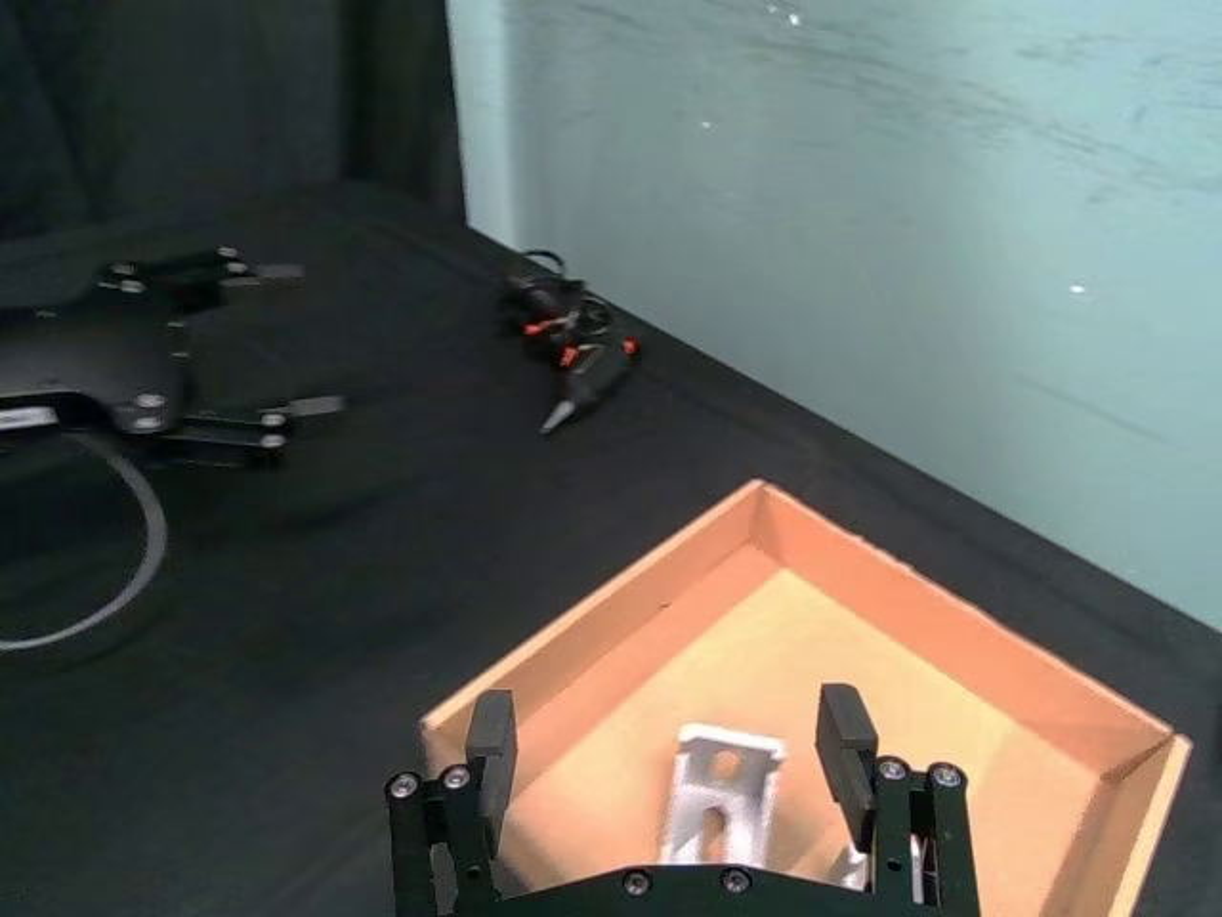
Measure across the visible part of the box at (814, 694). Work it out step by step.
Real span: about 25.8 cm
Edges: (481, 674), (1152, 716)
Apparent span = sqrt((1152 - 481)^2 + (716 - 674)^2) = 672 px
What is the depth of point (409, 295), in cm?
58.2
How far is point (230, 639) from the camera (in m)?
0.325
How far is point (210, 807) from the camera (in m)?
0.269
